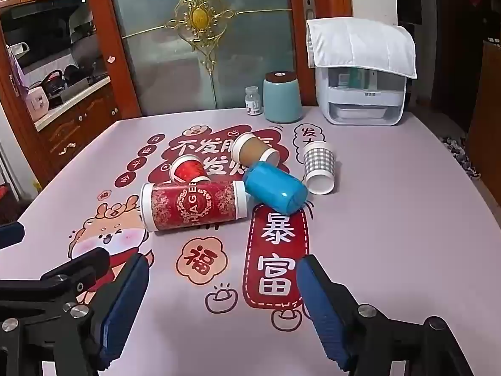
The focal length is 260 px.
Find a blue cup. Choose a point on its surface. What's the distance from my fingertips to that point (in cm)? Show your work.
Where the fingertips would meet: pixel (225, 265), depth ≈ 12.9 cm
Blue cup: pixel (273, 187), depth ≈ 43.6 cm
Forward = object depth − fingertip depth = 43.6 − 12.9 = 30.7 cm
Right of the fingertips ≈ 8.5 cm
Down from the fingertips ≈ -4.8 cm
Distance = √(forward² + right² + down²) = √(30.7² + 8.5² + (-4.8)²) = 32.2 cm
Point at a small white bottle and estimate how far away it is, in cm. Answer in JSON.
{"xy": [254, 108], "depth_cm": 79.0}
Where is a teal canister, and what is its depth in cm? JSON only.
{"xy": [282, 106], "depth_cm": 69.7}
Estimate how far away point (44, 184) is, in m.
1.380
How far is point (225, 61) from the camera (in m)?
0.826
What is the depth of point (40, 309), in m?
0.084
